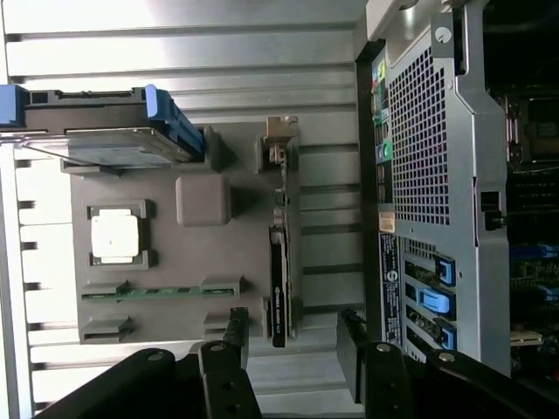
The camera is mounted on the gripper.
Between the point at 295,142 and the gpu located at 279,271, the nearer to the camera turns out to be the gpu located at 279,271.
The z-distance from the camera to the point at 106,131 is 181 mm.
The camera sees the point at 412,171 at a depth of 247 mm.
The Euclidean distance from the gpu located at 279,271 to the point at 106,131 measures 148 mm.
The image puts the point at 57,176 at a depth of 334 mm.
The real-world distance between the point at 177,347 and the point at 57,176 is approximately 206 mm.
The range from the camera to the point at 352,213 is 340 mm.
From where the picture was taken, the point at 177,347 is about 339 mm away.
